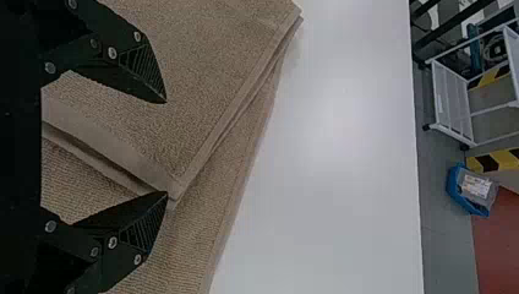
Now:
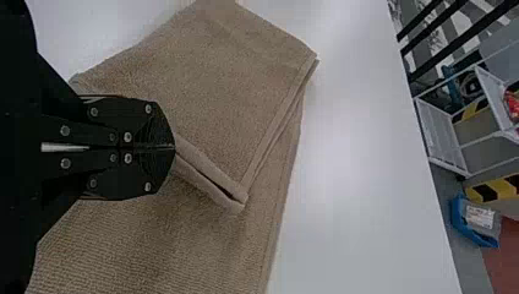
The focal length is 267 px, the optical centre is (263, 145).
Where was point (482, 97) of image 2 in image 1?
[505, 63]
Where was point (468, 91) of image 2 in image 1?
[491, 54]
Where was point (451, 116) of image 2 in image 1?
[467, 82]
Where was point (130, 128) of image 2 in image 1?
moved
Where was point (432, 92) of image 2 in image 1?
[452, 53]
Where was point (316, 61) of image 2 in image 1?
[299, 19]
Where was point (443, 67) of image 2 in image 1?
[469, 26]
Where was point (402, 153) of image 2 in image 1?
[389, 127]
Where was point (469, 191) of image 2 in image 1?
[470, 161]
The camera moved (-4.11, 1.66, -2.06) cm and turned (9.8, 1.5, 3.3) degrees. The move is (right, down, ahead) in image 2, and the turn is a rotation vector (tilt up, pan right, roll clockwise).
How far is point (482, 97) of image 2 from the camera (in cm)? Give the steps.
Same point in image 1: (505, 63)
Lens distortion: small
Corrected for the turn = (505, 63) rotated by (-9.8, -1.5, -3.3) degrees = (480, 100)
Disparity in y = 100 - 97 = 3 px, too small to triangulate
Depth by eye ~ 196.4 cm
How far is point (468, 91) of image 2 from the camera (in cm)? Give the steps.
Same point in image 1: (491, 54)
Lens distortion: small
Corrected for the turn = (491, 54) rotated by (-9.8, -1.5, -3.3) degrees = (465, 92)
Disparity in x = 465 - 468 = -3 px, too small to triangulate
Depth by eye ~ 212.5 cm
